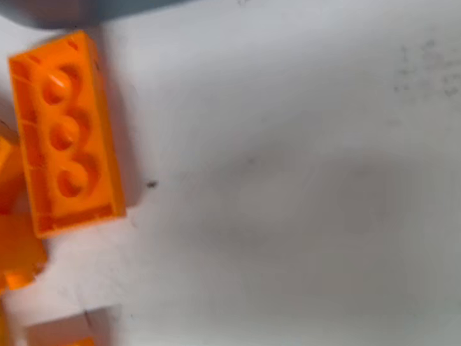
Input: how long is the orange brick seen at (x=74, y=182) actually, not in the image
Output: 64 millimeters
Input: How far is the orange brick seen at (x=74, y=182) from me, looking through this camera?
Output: 156 millimeters
